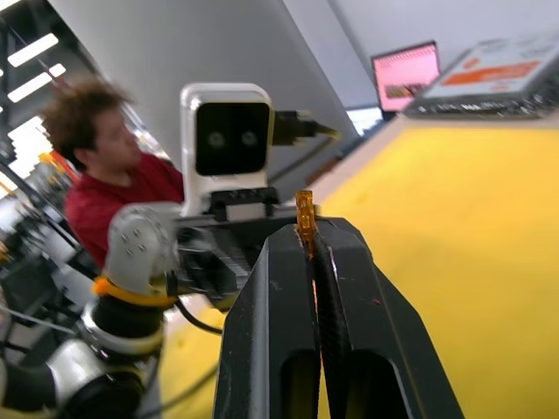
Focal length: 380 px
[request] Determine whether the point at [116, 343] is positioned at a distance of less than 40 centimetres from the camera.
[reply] Yep.
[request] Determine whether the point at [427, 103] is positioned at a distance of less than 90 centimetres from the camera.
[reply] Yep.
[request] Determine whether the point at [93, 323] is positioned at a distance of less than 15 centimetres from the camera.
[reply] Nope.
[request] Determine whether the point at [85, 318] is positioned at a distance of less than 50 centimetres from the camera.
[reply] Yep.
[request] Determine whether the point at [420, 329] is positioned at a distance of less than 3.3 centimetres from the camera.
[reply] Nope.
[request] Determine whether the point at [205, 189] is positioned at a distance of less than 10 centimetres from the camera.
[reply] Nope.
